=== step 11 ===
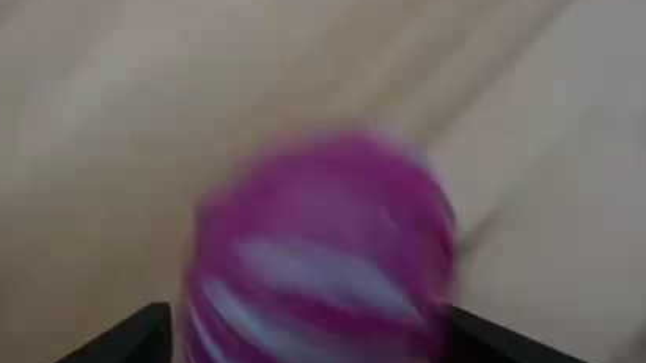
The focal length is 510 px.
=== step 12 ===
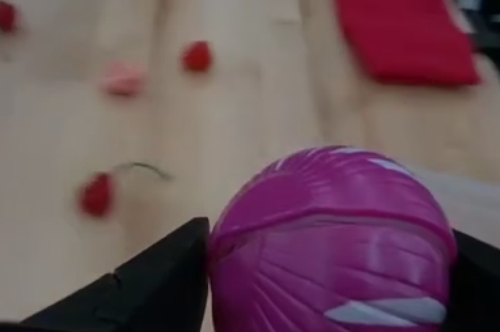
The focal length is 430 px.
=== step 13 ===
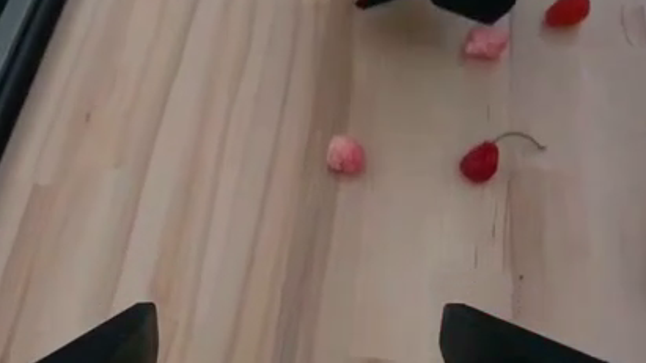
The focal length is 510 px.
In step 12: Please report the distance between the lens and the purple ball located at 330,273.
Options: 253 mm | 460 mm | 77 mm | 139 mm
77 mm
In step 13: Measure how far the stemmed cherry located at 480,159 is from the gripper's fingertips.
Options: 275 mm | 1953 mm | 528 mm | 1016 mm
275 mm
